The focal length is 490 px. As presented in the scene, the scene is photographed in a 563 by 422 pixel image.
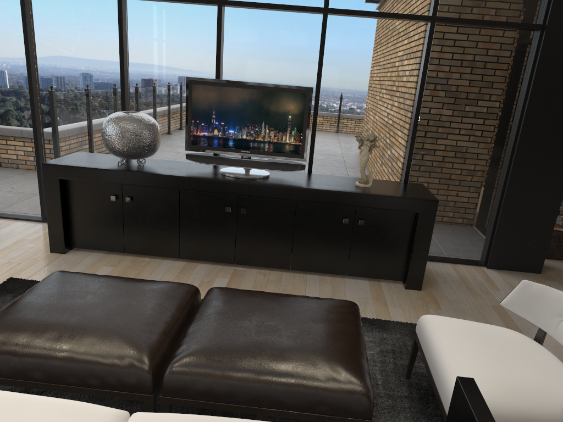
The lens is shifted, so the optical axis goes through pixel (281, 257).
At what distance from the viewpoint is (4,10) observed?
13.5 ft

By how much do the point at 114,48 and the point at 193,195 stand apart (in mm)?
1536

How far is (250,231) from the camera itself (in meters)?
3.89

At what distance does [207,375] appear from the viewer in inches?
73.1

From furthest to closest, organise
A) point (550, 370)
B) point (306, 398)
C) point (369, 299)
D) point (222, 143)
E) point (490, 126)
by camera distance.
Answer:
1. point (490, 126)
2. point (222, 143)
3. point (369, 299)
4. point (550, 370)
5. point (306, 398)

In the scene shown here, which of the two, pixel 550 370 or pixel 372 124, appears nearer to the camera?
pixel 550 370

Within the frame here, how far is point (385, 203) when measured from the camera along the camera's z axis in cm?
364

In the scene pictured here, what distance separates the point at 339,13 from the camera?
153 inches

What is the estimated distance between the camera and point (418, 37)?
394cm

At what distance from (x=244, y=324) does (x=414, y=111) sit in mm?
2846

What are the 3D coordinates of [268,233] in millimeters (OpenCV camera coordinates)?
(-108, -194, 3887)

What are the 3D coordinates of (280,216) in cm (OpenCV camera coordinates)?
(-1, -32, 383)

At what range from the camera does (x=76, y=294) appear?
228 cm

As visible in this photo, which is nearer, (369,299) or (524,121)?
(369,299)

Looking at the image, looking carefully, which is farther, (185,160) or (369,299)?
(185,160)

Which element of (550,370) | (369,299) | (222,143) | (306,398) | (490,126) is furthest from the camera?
(490,126)

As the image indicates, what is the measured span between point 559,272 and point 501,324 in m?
1.58

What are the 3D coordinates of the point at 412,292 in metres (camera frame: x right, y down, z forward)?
(1.03, 0.28, 3.82)

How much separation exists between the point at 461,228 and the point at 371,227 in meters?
1.15

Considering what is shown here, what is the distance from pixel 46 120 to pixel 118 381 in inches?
135

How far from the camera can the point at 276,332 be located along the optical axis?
2.09 m

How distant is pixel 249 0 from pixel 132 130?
145 cm

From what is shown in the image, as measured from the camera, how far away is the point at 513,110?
4082 millimetres
